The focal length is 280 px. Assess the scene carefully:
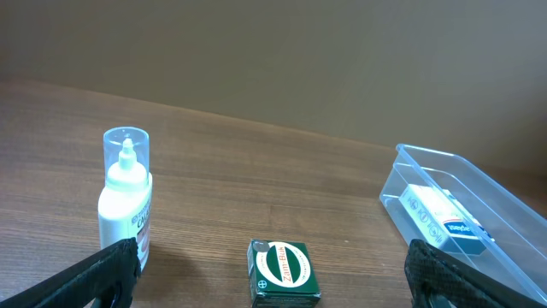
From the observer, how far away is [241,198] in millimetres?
387

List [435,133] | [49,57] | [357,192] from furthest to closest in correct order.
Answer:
[435,133]
[49,57]
[357,192]

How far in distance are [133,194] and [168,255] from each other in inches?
4.33

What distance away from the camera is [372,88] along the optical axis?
60.4 centimetres

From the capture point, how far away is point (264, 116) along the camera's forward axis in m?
0.619

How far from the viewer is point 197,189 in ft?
1.249

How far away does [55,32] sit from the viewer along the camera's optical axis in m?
0.499

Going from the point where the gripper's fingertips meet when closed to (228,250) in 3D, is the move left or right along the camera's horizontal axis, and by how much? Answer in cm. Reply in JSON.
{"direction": "left", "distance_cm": 5.0}

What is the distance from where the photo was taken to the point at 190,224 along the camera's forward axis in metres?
0.323

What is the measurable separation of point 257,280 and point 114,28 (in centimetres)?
51.2

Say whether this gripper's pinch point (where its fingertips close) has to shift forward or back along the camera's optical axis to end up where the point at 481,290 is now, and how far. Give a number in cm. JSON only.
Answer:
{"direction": "back", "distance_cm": 3.3}

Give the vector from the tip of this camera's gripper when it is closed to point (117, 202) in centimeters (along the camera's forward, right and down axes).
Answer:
(9.9, -11.0, 0.0)

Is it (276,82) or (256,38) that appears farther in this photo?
(276,82)

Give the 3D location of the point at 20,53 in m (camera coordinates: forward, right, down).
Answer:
(0.511, -0.472, -0.189)

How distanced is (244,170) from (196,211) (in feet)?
0.405

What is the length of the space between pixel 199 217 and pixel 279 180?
5.92 inches

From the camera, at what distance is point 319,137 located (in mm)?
632

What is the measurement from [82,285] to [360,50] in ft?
1.941

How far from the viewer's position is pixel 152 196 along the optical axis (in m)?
0.348

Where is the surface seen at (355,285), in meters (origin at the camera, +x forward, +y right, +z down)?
(0.306, 0.090, 0.145)

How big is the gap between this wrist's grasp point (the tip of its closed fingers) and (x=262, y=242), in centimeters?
20.5

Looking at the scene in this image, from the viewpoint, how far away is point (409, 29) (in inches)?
21.48

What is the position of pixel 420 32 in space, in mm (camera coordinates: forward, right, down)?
(550, 293, -244)

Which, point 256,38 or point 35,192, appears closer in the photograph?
point 35,192

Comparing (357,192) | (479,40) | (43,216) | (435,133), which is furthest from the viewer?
(435,133)

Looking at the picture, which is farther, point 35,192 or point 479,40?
point 479,40

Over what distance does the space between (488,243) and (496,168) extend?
60.7cm
